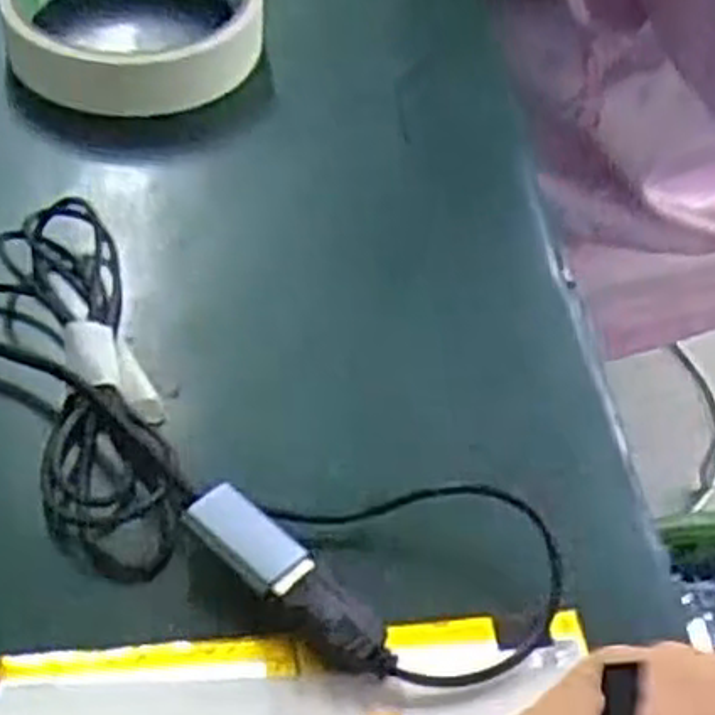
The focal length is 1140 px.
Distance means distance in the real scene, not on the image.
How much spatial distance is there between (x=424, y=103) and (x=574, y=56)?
0.095 meters

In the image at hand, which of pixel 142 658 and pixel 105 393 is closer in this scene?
pixel 142 658

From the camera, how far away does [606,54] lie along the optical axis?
0.709m

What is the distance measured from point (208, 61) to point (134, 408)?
13.7cm

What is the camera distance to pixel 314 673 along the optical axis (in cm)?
24.6

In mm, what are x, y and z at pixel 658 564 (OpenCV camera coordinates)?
(245, 169, 948)

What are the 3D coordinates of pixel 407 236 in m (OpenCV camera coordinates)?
(0.037, -0.090, 0.864)

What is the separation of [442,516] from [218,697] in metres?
0.682

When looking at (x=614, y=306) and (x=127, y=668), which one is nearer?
(x=127, y=668)

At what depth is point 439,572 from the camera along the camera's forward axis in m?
0.922

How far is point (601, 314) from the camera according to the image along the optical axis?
957 mm

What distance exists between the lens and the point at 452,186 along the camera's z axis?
2.700 ft

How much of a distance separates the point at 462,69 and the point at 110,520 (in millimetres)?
516

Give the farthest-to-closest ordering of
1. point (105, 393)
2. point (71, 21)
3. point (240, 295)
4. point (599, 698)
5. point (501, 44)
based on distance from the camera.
1. point (240, 295)
2. point (501, 44)
3. point (71, 21)
4. point (105, 393)
5. point (599, 698)

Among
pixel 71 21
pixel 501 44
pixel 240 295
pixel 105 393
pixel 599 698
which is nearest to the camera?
pixel 599 698

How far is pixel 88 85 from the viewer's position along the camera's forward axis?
36.2cm

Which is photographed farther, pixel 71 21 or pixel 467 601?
pixel 467 601

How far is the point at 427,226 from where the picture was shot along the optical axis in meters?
0.853

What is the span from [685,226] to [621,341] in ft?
0.693

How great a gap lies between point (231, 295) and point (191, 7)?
0.476 m

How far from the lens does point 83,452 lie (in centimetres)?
27.2

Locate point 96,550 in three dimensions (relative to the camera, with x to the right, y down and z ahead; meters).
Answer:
(-0.060, 0.045, 0.260)

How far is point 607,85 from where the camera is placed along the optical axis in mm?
731
